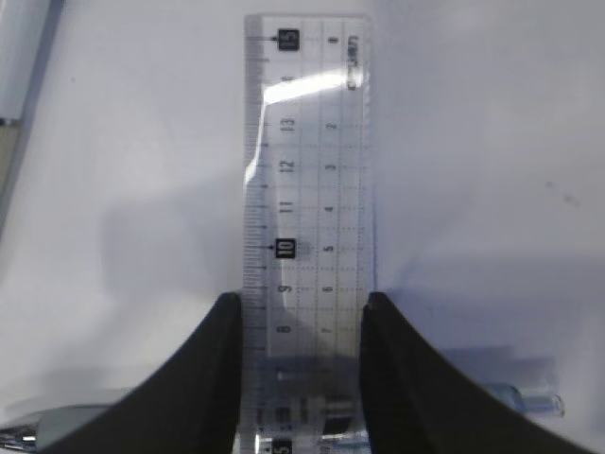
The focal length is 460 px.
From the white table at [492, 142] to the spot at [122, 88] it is 3.7 inches.
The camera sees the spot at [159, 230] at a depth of 4.7 inches.
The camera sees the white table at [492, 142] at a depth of 4.6 inches.
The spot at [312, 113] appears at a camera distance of 4.4 inches.
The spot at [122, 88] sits 4.5 inches from the camera.
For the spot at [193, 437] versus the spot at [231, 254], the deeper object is the spot at [231, 254].
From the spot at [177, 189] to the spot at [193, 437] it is 2.7 inches.
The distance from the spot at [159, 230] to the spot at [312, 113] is 1.9 inches.
